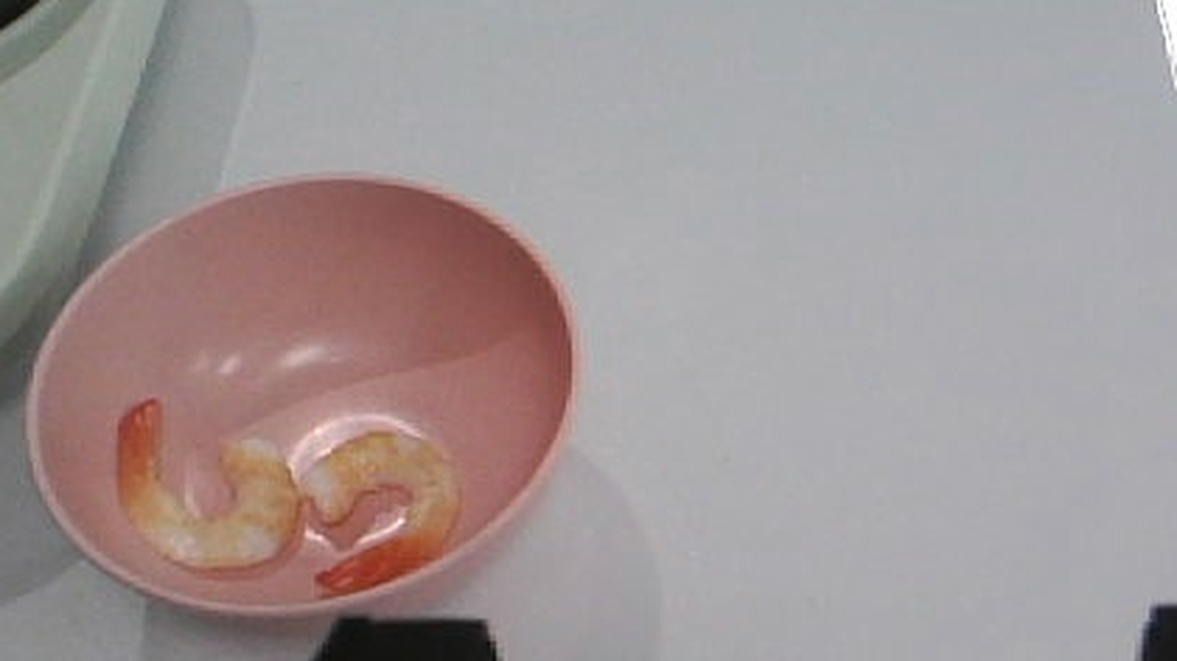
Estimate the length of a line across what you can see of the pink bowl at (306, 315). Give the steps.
Real span ≈ 13.0 cm
Opposite edges: (29, 396), (573, 396)
Span in pixels = 573 − 29 = 544 px
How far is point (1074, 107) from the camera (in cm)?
51.7
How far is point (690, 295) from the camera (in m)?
0.449
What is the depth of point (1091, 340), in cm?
45.6
